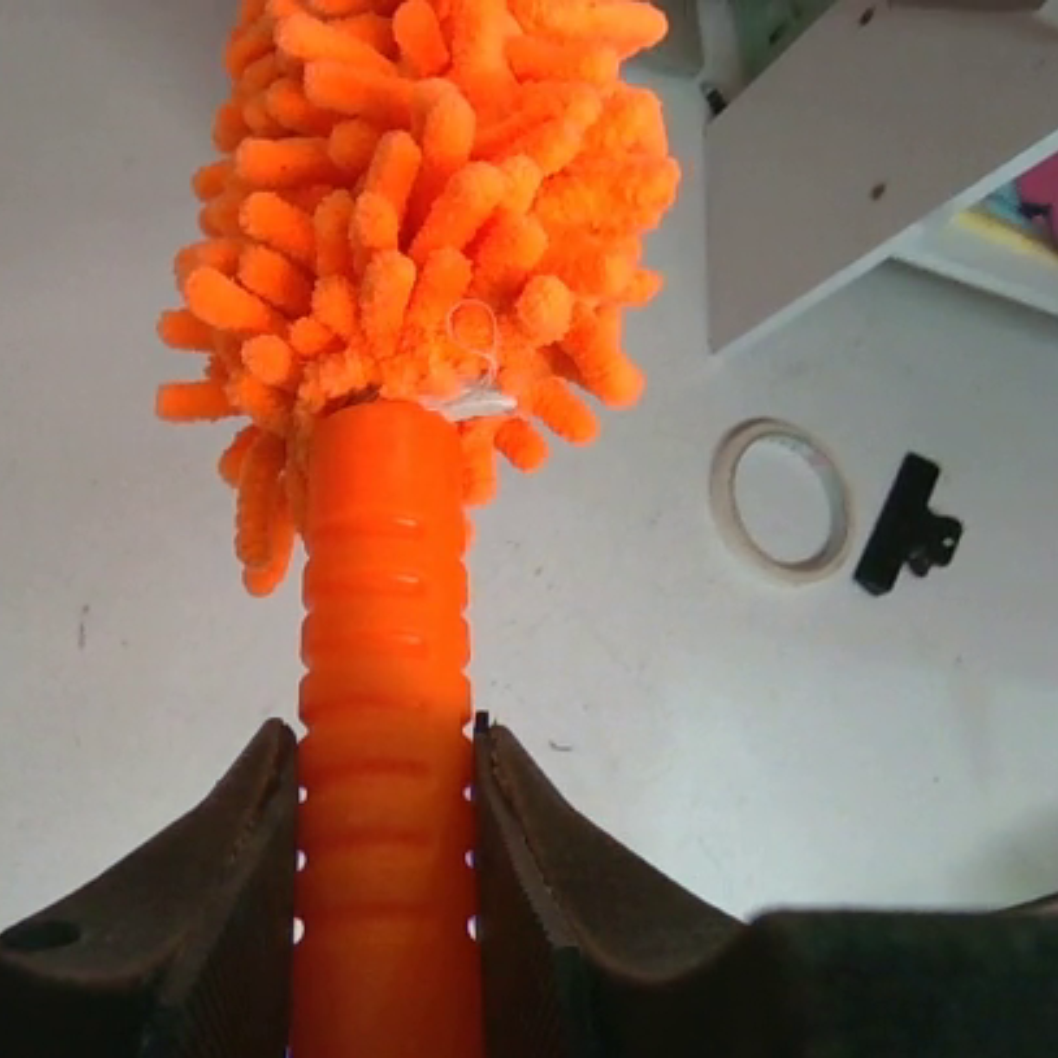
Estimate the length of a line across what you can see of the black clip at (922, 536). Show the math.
Physical size ≈ 4.8 cm
Endpoints: (878, 517), (954, 550)
Size in the image = √((954 - 878)² + (550 - 517)²) = 83 px
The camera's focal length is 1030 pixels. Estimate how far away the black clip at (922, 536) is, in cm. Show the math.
Distance from the camera = focal length × physical size / size in the image = 1030 × 4.8 / 83 = 59.6 cm
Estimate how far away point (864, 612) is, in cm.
57.1
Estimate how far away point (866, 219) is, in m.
0.468
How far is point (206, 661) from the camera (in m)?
0.428
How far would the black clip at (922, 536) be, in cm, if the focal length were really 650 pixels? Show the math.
Distance from the camera = focal length × physical size / size in the image = 650 × 4.8 / 83 = 37.6 cm
